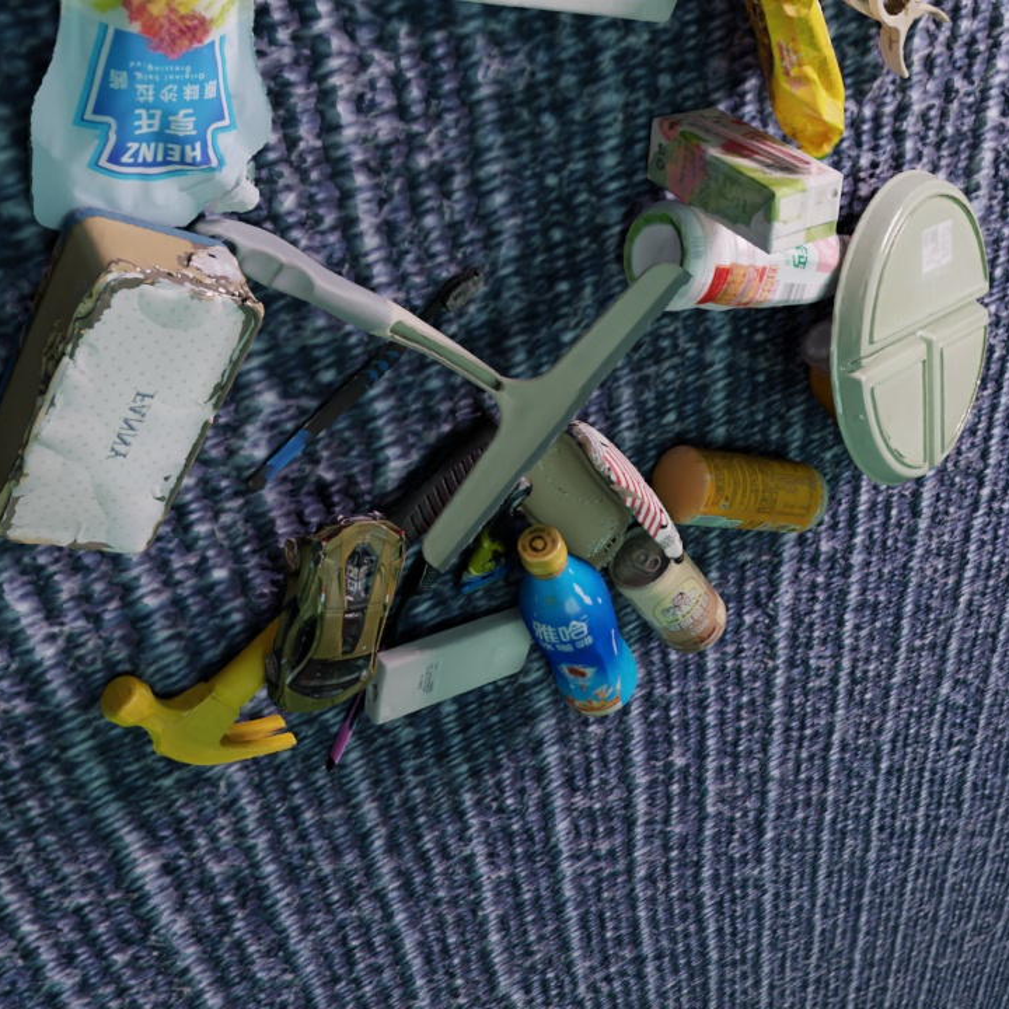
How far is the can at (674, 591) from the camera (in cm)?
100.0
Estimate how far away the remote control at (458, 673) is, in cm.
92.4
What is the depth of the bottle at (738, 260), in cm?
85.0
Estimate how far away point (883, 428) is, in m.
0.96
